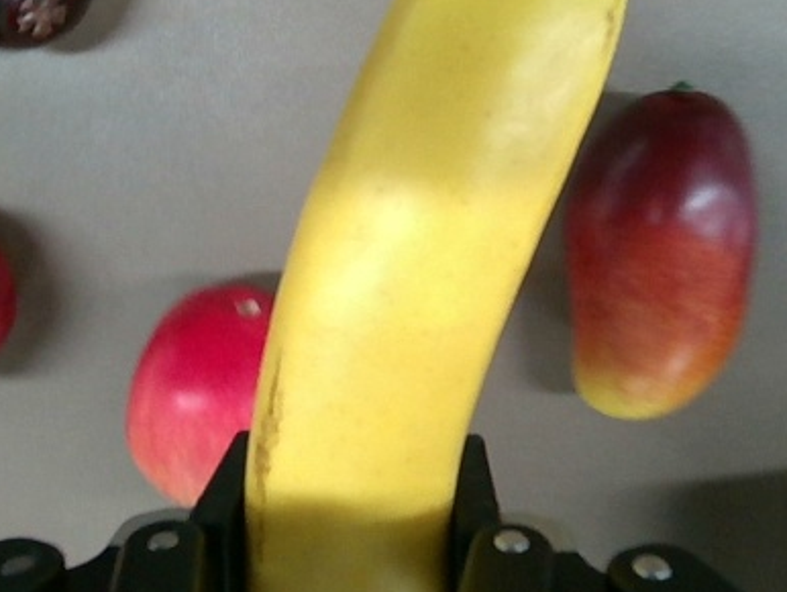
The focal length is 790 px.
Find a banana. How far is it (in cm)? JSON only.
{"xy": [469, 109], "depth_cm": 10.7}
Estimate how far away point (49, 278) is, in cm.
32.2
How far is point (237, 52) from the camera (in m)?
0.306
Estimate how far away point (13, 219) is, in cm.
31.7
